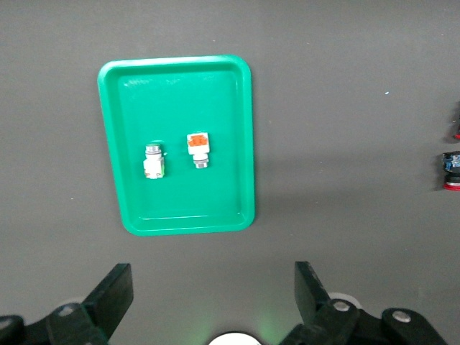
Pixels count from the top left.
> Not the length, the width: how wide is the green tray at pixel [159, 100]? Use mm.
262mm
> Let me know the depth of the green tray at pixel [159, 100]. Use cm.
51.3cm
